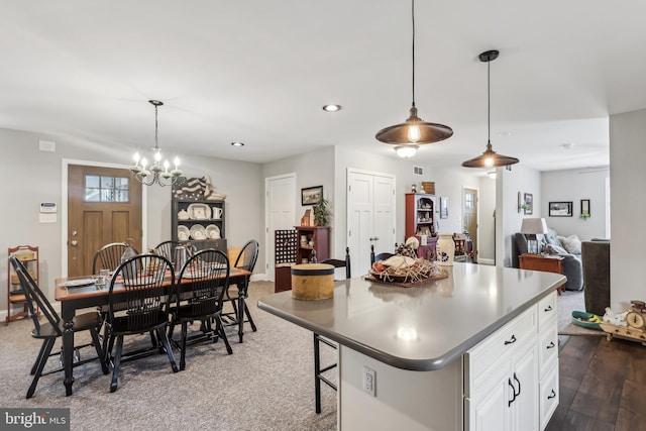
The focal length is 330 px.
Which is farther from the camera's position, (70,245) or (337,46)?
(70,245)

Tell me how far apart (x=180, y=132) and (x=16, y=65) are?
1.98 metres

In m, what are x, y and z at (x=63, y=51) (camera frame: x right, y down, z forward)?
(-1.79, -1.13, 2.26)

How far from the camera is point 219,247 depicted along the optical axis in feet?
19.3

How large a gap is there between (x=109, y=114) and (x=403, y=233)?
511 cm

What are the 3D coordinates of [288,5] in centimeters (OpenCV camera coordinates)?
(-19, -115, 180)

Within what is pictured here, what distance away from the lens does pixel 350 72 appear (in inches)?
102

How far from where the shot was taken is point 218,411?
220cm

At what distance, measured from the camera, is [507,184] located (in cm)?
658

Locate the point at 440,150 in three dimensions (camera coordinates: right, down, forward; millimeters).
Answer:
(1994, -1096, 5562)

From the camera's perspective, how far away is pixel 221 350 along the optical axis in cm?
320

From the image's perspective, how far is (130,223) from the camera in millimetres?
5160

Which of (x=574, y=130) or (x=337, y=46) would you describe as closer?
(x=337, y=46)

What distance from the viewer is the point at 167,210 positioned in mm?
5562

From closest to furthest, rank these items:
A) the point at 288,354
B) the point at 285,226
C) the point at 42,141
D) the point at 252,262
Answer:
the point at 288,354, the point at 252,262, the point at 42,141, the point at 285,226

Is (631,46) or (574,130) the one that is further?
(574,130)

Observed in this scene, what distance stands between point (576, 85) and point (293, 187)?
430cm

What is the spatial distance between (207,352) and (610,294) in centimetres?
460

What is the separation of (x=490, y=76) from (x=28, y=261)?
18.9 ft

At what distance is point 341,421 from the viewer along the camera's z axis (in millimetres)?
1488

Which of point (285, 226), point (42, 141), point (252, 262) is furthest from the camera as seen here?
point (285, 226)

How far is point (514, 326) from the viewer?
1477 millimetres

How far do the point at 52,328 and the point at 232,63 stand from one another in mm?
2437
